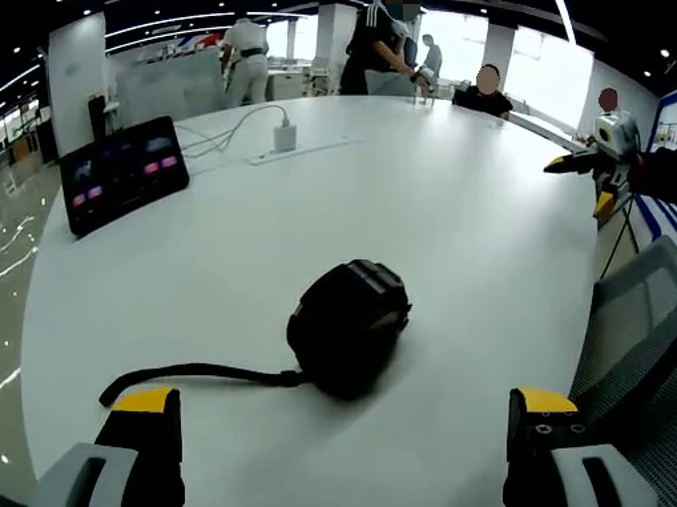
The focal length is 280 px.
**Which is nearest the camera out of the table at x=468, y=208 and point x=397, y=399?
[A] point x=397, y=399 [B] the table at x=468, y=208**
A

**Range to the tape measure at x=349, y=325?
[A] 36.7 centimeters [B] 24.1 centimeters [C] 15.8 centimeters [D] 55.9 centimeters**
C

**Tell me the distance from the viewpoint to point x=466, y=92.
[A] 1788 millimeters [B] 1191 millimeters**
A

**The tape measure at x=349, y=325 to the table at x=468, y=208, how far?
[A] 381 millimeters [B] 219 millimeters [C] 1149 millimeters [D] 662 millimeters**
A

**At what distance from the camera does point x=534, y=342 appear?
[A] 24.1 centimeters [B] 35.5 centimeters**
A

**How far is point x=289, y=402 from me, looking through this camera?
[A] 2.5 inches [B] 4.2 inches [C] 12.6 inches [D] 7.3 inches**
D

